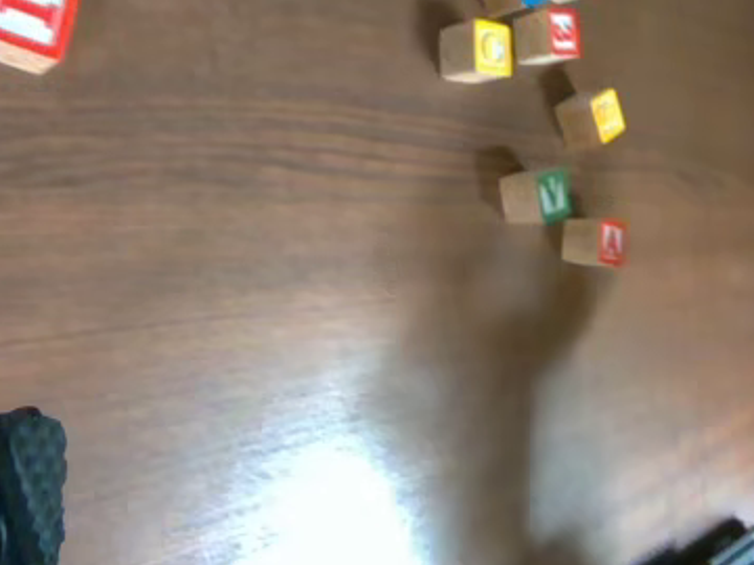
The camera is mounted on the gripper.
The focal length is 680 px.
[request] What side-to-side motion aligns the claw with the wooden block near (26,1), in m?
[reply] left 0.134 metres
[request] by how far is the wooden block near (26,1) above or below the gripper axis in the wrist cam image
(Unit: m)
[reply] up 0.030 metres
